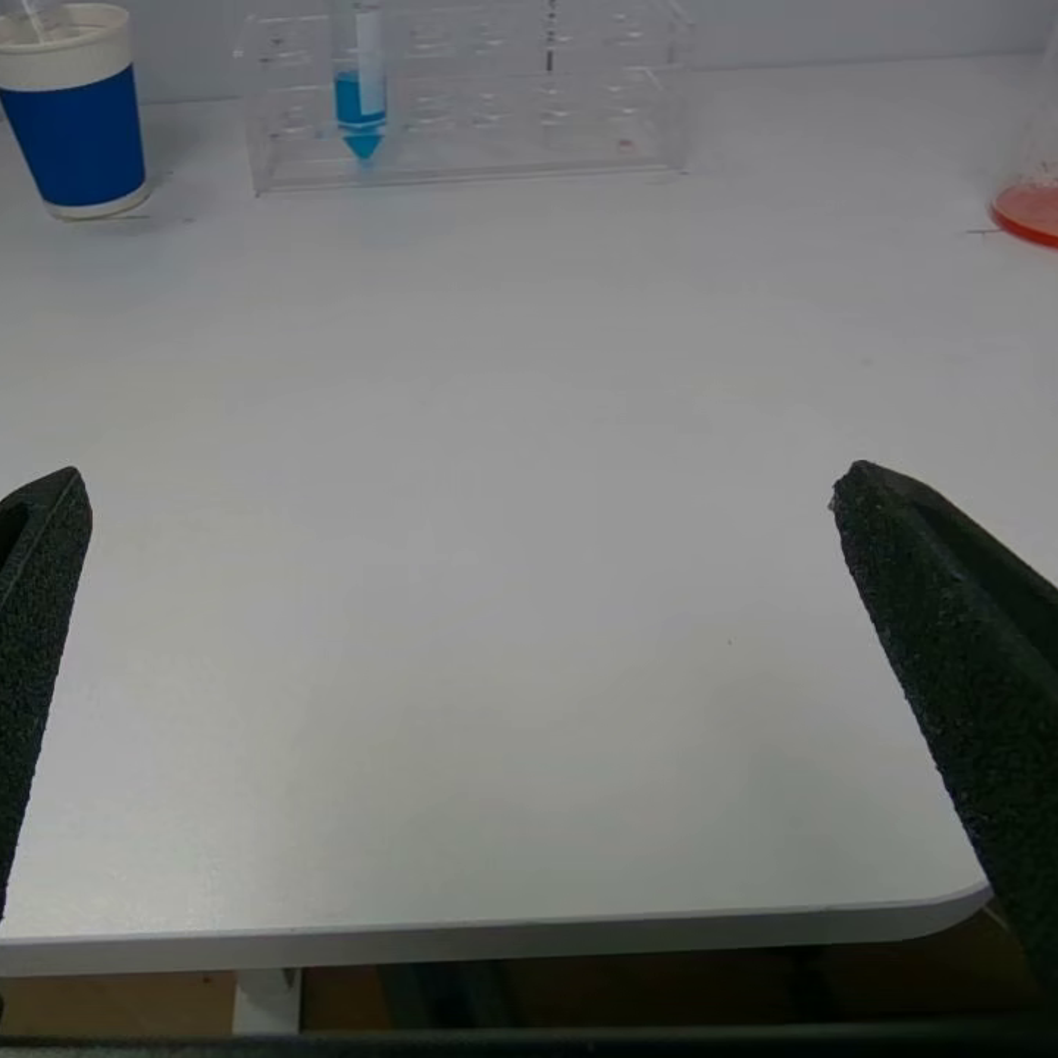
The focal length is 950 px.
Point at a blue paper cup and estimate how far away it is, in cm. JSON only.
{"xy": [65, 78], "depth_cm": 46.5}
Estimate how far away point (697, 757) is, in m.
0.243
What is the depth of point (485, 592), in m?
0.291
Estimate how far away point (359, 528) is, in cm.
31.7
